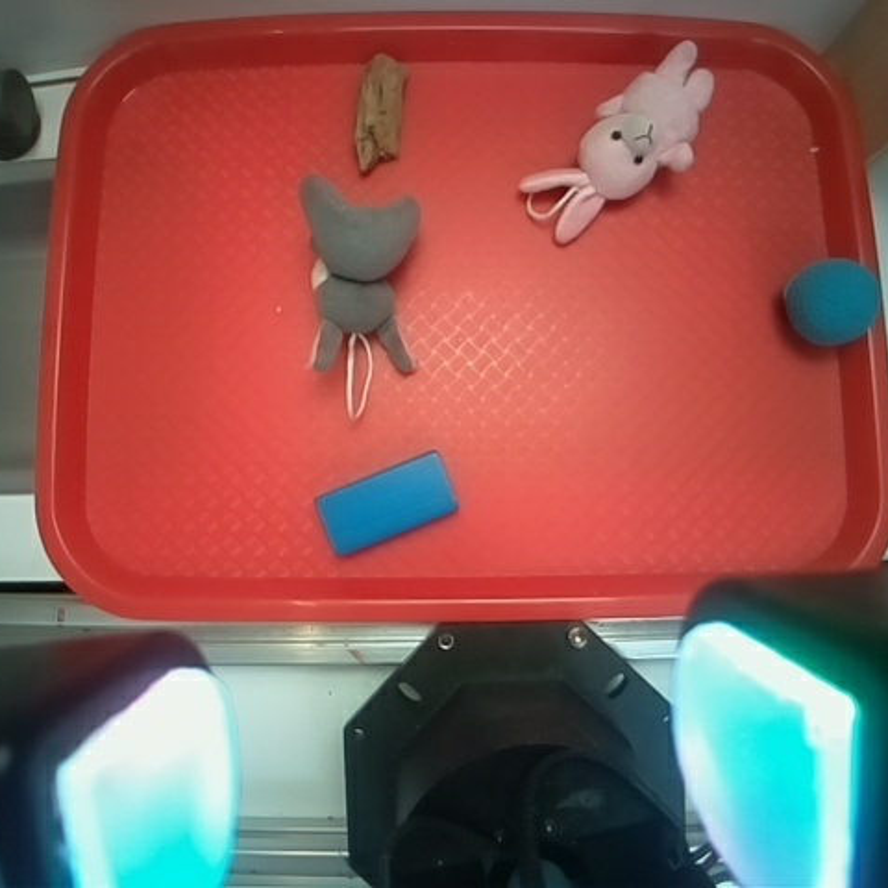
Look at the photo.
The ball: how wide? 1.8 inches
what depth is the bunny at 11.5 inches
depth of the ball 11.3 inches
